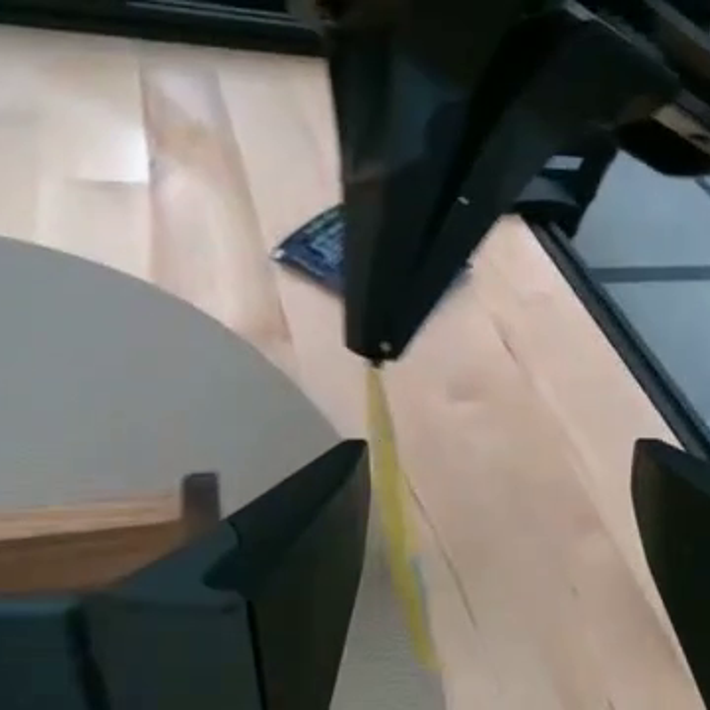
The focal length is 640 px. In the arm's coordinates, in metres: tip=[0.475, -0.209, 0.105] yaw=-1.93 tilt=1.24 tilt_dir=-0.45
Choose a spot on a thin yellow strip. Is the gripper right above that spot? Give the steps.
Thin yellow strip: pixel (391, 492)
Going straight down, the gripper lands at: (393, 709)
Error right in the picture ≈ -0.006 m
Error up in the picture ≈ 0.067 m
Picture right, in the arm's axes = (cos(yaw), sin(yaw)) = (cos(-1.93), sin(-1.93)) = (-0.352, -0.936)
Picture up, in the arm's axes = (-sin(yaw), cos(yaw)) = (0.936, -0.352)
Move = error right × picture right + error up × picture up = -0.006 × (-0.352, -0.936) + 0.067 × (0.936, -0.352) = (0.065, -0.018) m
Target = tip + move = (0.475, -0.209) + (0.065, -0.018) = (0.540, -0.227) m
Distance to move = √(0.065² + (-0.018)²) = 0.067 m
Lined up (within 0.02 m)? 0.067 ≥ 0.02, so no
